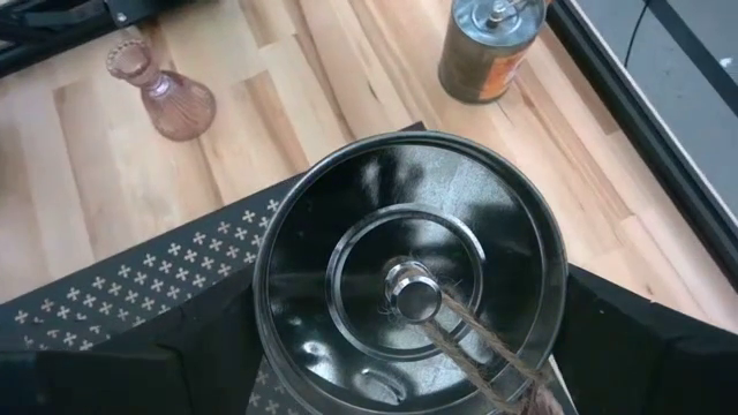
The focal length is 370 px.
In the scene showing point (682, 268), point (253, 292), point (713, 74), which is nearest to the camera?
point (253, 292)

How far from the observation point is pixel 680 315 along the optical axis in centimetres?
7.0

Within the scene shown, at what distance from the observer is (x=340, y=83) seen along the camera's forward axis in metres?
0.40

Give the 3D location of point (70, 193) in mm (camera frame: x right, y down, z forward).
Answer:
(-306, -17, 383)

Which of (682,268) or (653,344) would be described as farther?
(682,268)

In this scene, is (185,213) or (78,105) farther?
(78,105)

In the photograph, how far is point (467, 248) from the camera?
3.87 inches

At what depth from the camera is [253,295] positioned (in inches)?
3.41

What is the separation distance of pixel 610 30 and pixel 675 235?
1.39 metres

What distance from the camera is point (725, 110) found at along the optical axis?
1.27m

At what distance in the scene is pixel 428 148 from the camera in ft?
0.32

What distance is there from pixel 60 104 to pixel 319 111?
0.29 meters

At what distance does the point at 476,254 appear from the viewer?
0.10 metres

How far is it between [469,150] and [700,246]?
1.206ft

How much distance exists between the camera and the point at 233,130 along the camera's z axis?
15.31 inches

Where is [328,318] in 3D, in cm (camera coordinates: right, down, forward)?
(-1.0, 2.8, 9.5)

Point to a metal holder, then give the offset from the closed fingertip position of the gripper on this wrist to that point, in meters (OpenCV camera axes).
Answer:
(409,287), offset (0.000, -0.001, -0.023)

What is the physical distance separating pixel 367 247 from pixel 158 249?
0.576 feet
